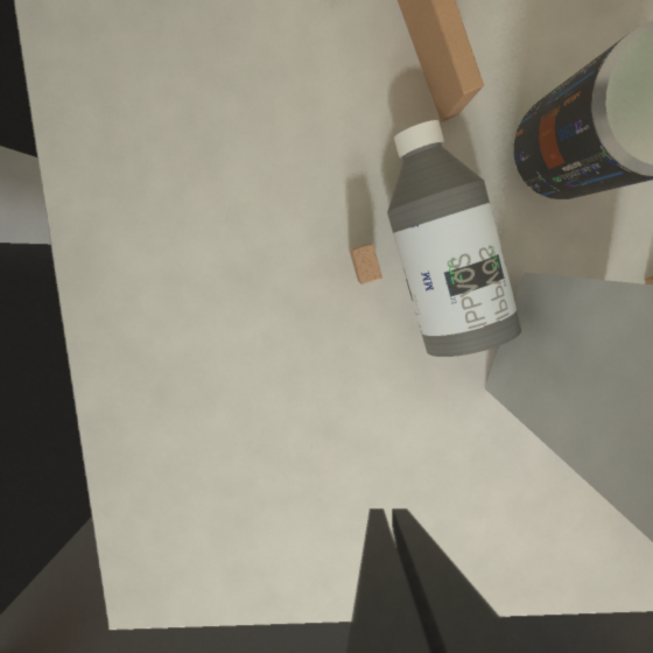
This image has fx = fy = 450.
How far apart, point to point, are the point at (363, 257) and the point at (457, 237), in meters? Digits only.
0.059
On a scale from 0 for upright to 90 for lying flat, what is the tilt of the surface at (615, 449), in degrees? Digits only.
0
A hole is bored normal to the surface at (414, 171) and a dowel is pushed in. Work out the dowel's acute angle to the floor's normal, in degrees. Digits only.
48
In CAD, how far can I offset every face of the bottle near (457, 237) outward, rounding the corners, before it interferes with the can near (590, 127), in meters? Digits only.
0.036
